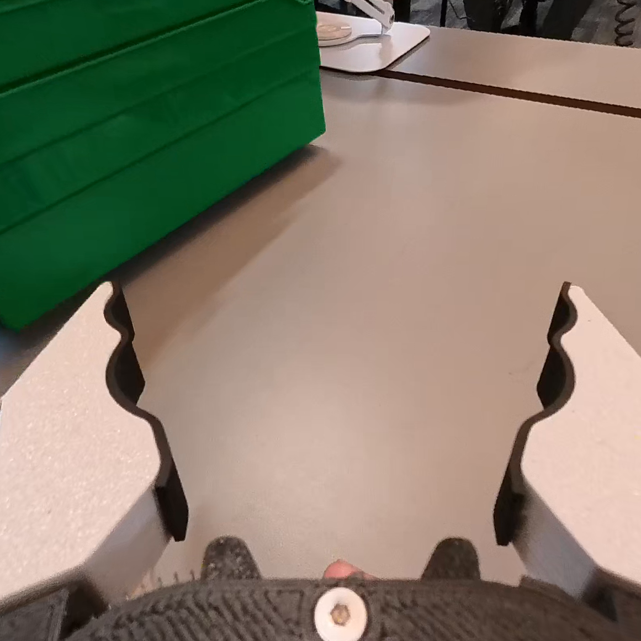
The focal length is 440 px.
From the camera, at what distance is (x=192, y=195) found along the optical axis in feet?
0.962

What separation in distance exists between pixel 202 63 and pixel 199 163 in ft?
0.188

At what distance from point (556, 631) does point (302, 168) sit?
1.154 ft

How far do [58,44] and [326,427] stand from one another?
21.2cm

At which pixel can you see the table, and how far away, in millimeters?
[470,236], 288 millimeters

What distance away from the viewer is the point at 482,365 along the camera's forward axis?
0.732ft

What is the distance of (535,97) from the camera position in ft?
1.354

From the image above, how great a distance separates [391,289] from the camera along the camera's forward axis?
0.263 metres

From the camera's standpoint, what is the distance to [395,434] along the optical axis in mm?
203

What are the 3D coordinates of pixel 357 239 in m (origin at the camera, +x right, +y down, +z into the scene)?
(0.026, -0.055, 0.295)

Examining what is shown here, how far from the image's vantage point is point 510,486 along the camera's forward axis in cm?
7.2

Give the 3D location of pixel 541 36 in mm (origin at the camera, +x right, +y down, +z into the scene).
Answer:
(836, -1072, 1602)

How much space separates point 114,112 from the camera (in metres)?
0.233

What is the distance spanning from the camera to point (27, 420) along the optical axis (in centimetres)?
8.1
